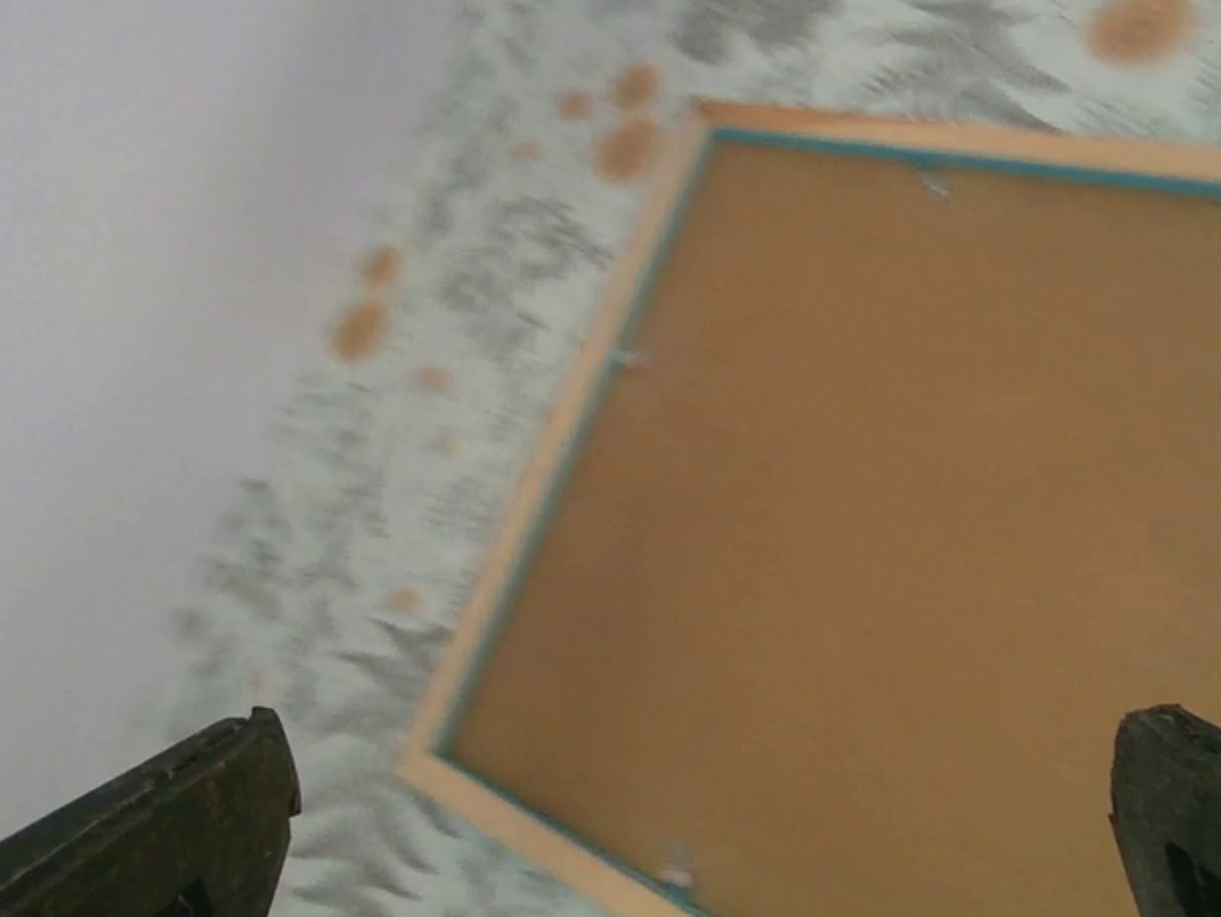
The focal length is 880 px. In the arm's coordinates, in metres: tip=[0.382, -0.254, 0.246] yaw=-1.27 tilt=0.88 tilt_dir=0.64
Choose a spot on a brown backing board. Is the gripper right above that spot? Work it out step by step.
Brown backing board: at (1051, 461)
Going straight down, the gripper lands at: (961, 782)
Error right in the image ≈ 0.045 m
Error up in the image ≈ 0.108 m
Image right, in the arm's axes = (cos(yaw), sin(yaw)) = (cos(-1.27), sin(-1.27)) = (0.296, -0.955)
Image up, in the arm's axes = (-sin(yaw), cos(yaw)) = (0.955, 0.296)
Move = error right × image right + error up × image up = 0.045 × (0.296, -0.955) + 0.108 × (0.955, 0.296) = (0.116, -0.011) m
New position = tip + move = (0.382, -0.254) + (0.116, -0.011) = (0.498, -0.265) m
Distance to move = √(0.116² + (-0.011)²) = 0.117 m
Lined up (within 0.02 m)? 0.117 ≥ 0.02, so no
